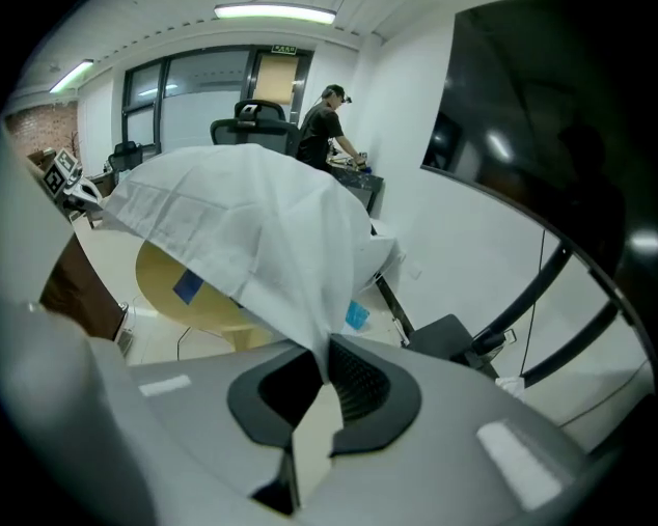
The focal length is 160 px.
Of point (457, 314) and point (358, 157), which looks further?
point (358, 157)

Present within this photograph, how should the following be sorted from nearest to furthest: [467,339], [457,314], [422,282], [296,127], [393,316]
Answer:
[467,339]
[296,127]
[457,314]
[422,282]
[393,316]

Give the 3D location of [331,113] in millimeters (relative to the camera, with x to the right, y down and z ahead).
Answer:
(19, -1309, 1041)

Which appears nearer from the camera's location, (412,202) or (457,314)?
(457,314)

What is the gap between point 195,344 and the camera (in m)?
0.677

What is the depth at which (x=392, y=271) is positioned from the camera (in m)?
1.239

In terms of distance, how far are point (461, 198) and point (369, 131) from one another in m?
1.474

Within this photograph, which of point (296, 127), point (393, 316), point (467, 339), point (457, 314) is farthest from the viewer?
point (393, 316)

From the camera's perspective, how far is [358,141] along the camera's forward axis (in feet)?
5.718

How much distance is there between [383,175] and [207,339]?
1875 millimetres

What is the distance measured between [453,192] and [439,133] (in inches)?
20.18

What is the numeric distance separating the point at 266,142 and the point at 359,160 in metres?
1.044

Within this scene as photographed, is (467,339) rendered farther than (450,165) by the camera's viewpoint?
Yes

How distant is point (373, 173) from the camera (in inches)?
58.45

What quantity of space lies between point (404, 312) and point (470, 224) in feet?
2.487

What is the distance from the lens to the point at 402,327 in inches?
42.45

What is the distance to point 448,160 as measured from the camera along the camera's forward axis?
0.337m

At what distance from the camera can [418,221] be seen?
38.25 inches

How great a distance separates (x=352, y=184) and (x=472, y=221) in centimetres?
98.9

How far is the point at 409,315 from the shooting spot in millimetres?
1046

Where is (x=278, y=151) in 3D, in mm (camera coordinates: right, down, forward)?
(-277, -604, 718)

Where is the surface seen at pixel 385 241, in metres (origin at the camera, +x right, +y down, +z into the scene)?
(0.405, -0.155, 1.070)

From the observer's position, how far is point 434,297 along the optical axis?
85.2cm
